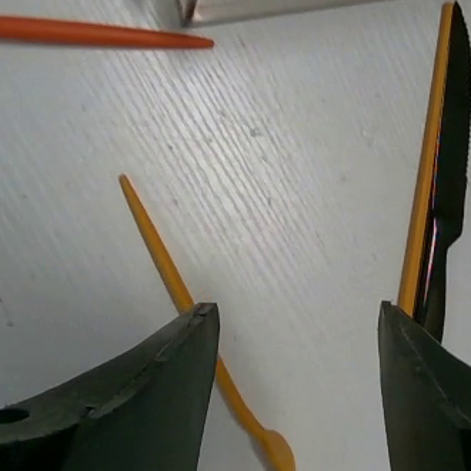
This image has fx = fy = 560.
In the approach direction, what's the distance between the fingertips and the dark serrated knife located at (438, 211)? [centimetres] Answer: 11 centimetres.
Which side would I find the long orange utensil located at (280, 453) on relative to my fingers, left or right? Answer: Left.
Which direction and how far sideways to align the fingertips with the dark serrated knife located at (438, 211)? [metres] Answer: Right 0.07 metres.
